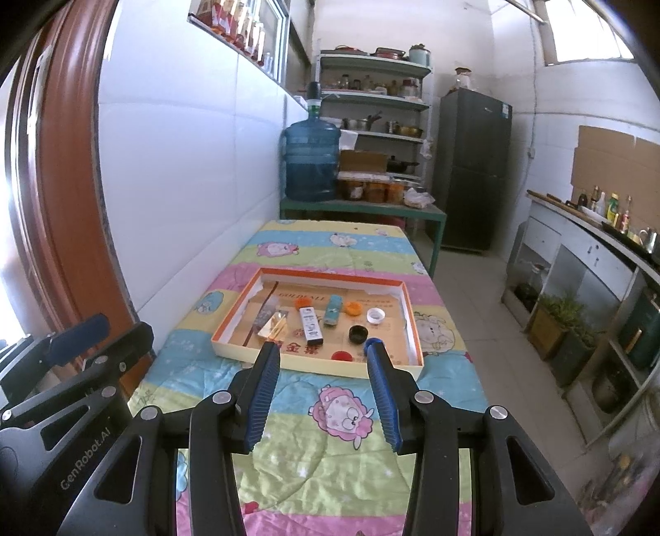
(1) which is nearer, the surface at <234, 150> or the surface at <121, 296>
Solution: The surface at <121, 296>.
(2) From the camera's point of view, is the surface at <445, 114> more than 400 cm away? Return a boolean.
Solution: false
(3) How far does the camera sit from the surface at <319, 204>? Report lengths in cm.
Solution: Somewhere near 114.8 cm.
(4) Report the depth difference of the surface at <538, 302> with respect to the surface at <401, 252>. Report lengths in cm.
Solution: My estimate is 31.8 cm.
(5) Report the depth value at the surface at <488, 342>. Report lengths in cm.
Solution: Depth: 111.1 cm.
